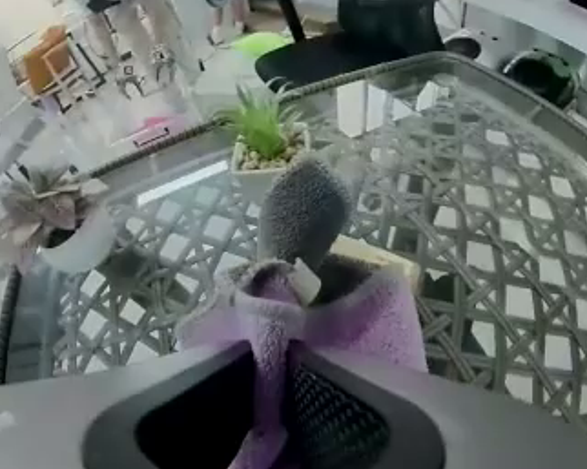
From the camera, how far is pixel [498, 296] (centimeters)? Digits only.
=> 16.0
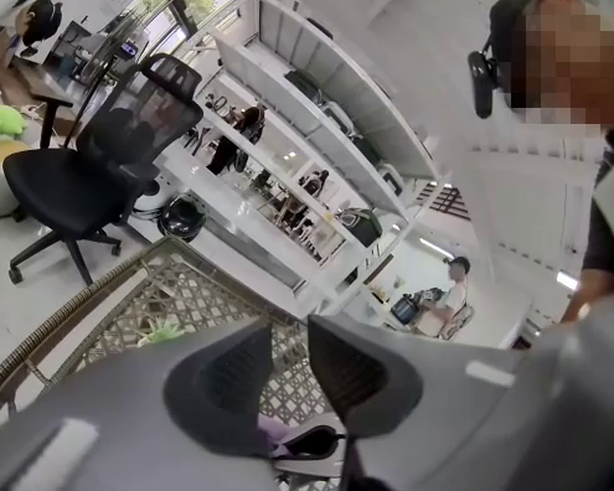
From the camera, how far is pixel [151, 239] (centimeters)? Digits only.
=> 97.2
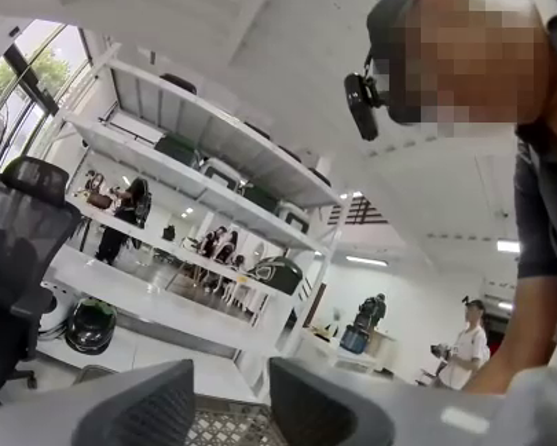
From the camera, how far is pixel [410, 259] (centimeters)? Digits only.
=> 441.1
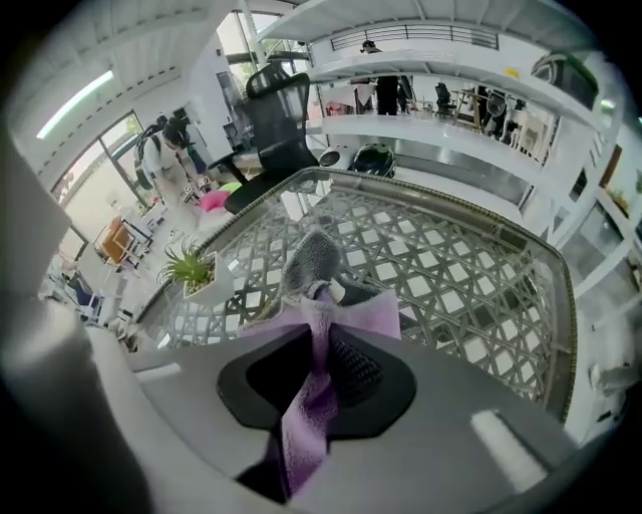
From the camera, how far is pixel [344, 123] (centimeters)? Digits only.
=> 87.8
